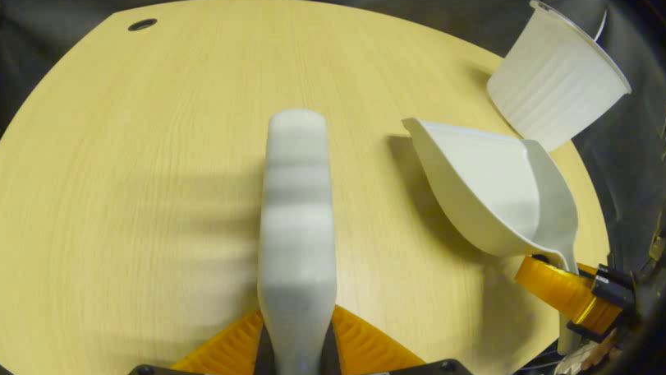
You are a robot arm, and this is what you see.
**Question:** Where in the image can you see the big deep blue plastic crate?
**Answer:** big deep blue plastic crate not found

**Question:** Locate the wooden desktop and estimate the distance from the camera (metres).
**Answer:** 122,177, 0.17 meters

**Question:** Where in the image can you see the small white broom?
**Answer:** 297,218

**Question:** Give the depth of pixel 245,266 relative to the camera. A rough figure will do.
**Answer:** approximately 0.17 meters

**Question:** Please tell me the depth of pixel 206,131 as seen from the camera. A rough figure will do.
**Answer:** approximately 0.21 meters

